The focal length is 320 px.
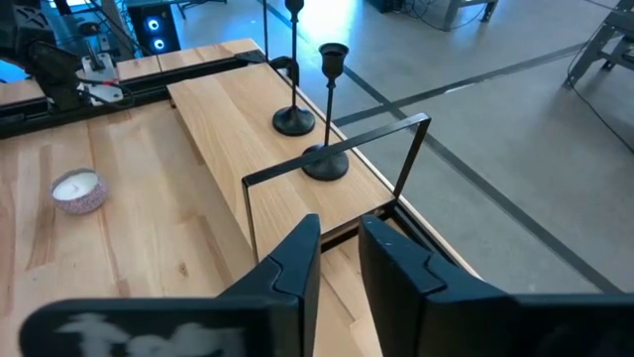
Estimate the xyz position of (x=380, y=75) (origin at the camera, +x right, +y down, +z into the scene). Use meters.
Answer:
(0.469, -0.734, 2.279)

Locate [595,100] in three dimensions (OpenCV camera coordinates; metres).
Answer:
(1.937, -0.539, 2.184)

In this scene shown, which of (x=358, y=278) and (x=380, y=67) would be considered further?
(x=380, y=67)

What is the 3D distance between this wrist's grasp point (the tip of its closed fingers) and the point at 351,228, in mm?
311

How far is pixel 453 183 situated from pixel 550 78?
152.5 cm

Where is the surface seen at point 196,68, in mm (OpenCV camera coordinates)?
(-246, -228, 662)

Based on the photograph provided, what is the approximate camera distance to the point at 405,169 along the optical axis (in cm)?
39.1

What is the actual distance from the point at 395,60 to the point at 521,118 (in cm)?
96.4

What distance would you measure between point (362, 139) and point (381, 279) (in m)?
0.22

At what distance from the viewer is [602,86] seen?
7.573 feet

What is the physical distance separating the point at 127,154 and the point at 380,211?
40.4 cm

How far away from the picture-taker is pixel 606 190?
1.61 m

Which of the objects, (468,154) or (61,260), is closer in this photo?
(61,260)

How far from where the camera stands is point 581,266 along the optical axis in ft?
4.32

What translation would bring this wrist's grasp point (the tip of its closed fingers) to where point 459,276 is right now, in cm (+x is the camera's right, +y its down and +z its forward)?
(1.9, 0.1, -4.4)

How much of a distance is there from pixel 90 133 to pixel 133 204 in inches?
7.61

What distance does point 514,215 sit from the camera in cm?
148.1

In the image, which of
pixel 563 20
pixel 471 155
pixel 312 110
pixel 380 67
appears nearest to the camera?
pixel 312 110

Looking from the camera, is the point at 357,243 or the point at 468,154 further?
the point at 468,154

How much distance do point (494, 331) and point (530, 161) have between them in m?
2.06

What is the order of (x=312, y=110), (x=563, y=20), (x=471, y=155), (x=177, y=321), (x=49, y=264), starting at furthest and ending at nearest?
(x=563, y=20), (x=471, y=155), (x=312, y=110), (x=49, y=264), (x=177, y=321)

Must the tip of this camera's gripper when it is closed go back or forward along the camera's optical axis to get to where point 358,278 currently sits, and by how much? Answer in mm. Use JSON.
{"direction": "forward", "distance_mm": 282}

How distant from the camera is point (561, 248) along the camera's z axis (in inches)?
54.00

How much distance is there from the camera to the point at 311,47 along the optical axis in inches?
99.77

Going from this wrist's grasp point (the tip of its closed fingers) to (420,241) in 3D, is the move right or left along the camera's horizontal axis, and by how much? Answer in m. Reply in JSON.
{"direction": "right", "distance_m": 0.128}

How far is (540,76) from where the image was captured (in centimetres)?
238.5

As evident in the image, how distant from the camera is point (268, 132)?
49.8 centimetres
